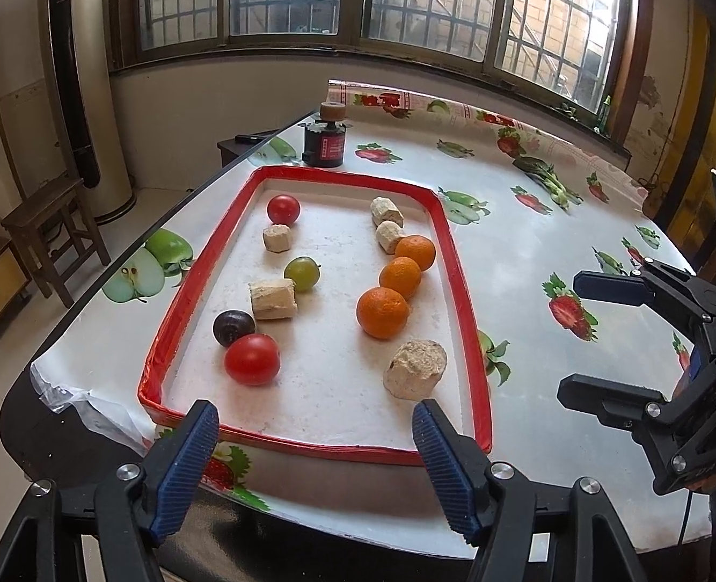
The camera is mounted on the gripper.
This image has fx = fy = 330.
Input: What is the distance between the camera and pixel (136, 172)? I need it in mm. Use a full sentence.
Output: The scene depth at pixel (136, 172) is 1706 millimetres.
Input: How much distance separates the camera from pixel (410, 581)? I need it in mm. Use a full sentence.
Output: From the lens, pixel (410, 581) is about 119 millimetres away.
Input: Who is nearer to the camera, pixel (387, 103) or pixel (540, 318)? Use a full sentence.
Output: For pixel (387, 103) versus pixel (540, 318), closer to the camera is pixel (540, 318).
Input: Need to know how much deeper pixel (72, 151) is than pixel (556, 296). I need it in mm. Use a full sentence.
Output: The distance from the camera to pixel (72, 151) exceeds that to pixel (556, 296) by 847 millimetres.
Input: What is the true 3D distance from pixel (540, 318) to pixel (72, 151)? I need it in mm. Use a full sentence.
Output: The distance separating pixel (540, 318) and pixel (72, 151) is roughly 2059 millimetres.
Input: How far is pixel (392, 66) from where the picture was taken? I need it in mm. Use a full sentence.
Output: Pixel (392, 66) lies at roughly 1178 millimetres from the camera.
